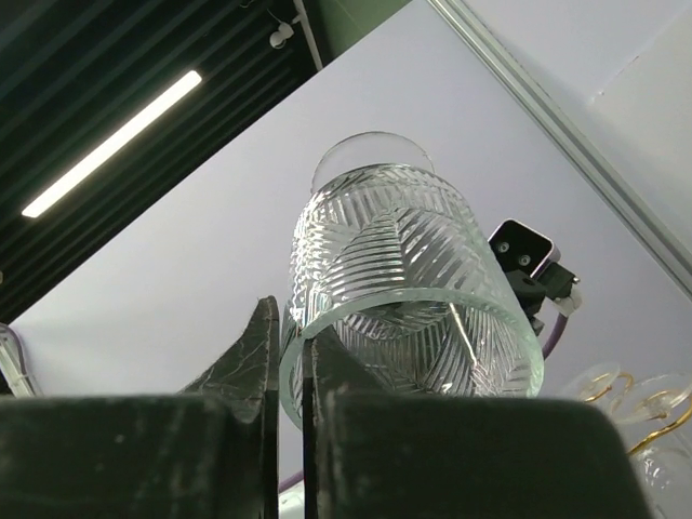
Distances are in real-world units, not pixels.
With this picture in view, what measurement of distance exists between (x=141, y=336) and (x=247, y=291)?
0.707ft

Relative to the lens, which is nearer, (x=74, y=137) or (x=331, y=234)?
(x=331, y=234)

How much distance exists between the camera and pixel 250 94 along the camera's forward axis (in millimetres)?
2554

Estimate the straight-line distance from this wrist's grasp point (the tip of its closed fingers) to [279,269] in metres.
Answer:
0.649

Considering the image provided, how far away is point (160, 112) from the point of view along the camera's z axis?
7.191 feet

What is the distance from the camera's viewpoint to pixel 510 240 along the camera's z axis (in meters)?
0.347

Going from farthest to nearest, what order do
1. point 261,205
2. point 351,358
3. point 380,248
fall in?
point 261,205, point 380,248, point 351,358

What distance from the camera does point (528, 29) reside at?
2.205 ft

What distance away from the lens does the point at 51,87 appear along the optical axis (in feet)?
5.909

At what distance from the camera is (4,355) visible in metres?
0.796

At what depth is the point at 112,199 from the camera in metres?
2.517

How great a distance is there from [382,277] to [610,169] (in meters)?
0.728

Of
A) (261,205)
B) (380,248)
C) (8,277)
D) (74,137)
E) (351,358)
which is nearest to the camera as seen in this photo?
(351,358)

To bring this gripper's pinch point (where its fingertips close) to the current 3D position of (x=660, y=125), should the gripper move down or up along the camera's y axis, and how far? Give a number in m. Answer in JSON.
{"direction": "up", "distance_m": 0.178}

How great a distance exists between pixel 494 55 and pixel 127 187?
2.286m

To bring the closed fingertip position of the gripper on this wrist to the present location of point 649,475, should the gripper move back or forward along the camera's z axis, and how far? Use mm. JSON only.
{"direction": "forward", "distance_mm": 312}

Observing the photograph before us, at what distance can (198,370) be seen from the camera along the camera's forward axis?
79.2 cm

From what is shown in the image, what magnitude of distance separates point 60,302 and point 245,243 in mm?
384

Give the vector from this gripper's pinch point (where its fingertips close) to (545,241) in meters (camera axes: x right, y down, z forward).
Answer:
(0.153, -0.029, 0.185)

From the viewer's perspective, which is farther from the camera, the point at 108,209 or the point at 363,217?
the point at 108,209

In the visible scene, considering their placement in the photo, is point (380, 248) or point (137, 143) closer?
point (380, 248)

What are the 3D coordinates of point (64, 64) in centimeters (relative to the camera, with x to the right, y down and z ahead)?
(-114.3, -79.3, 178.9)

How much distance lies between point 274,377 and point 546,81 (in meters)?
0.758

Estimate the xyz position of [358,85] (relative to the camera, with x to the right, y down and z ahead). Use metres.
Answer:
(0.019, -0.295, 0.798)

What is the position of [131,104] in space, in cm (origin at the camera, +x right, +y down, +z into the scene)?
(-101.9, -73.7, 212.8)

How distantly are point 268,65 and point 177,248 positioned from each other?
1.933 metres

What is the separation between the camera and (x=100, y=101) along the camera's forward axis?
2006 millimetres
